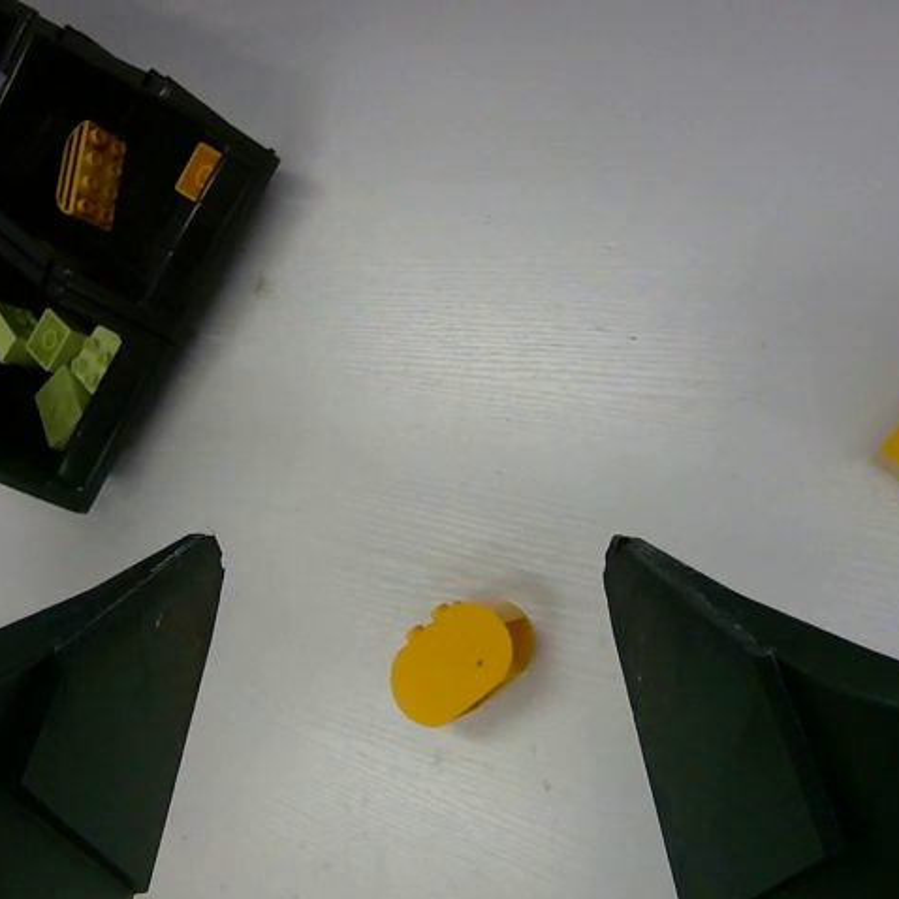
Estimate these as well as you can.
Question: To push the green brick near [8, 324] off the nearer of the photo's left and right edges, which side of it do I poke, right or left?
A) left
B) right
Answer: B) right

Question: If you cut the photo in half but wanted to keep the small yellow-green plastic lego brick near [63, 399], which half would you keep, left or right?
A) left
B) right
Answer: A) left

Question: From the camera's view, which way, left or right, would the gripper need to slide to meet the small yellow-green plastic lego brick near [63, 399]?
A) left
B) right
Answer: A) left

